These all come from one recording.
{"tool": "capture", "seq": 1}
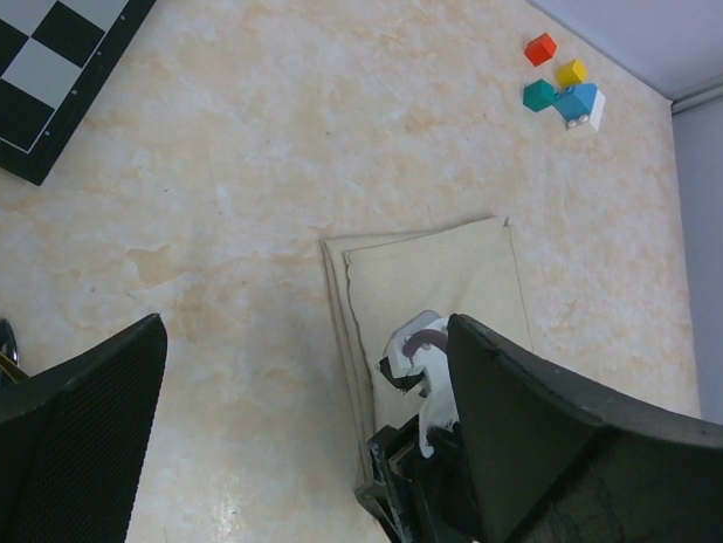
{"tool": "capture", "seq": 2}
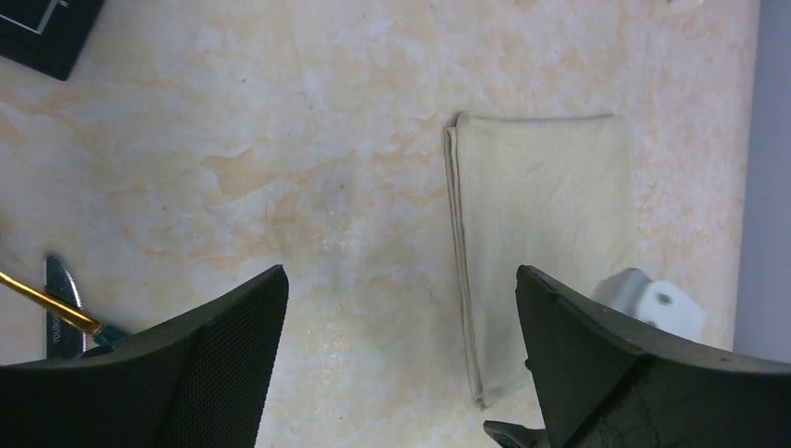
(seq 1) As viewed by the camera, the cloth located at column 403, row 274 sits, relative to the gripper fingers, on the right.
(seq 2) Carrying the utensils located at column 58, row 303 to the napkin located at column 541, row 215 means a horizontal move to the right in the frame.
